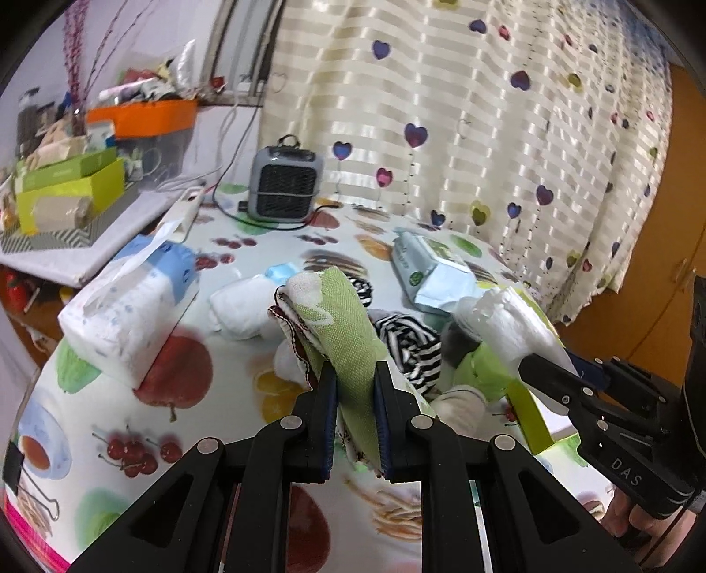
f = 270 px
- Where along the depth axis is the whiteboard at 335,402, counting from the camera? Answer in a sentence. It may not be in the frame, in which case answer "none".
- none
- At which pixel can you see a white rolled cloth, and how far away, in millimetres? It may not be in the frame, in which case answer "none".
- 241,309, 217 mm
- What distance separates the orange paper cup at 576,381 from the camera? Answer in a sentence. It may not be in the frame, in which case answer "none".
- none
